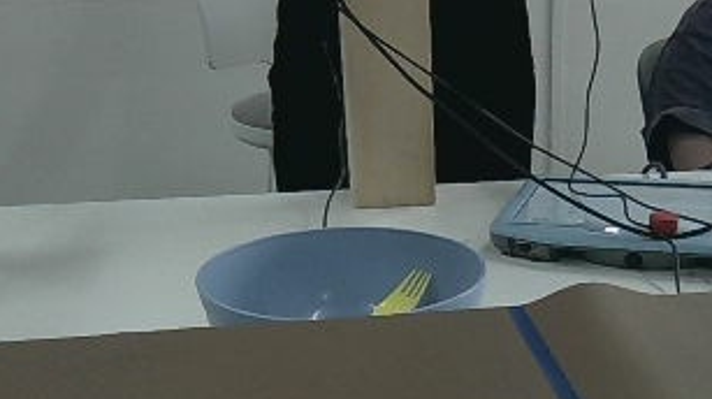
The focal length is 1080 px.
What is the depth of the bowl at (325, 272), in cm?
73.5
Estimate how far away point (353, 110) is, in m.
1.17
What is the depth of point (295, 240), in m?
0.81
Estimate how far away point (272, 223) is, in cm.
115.7
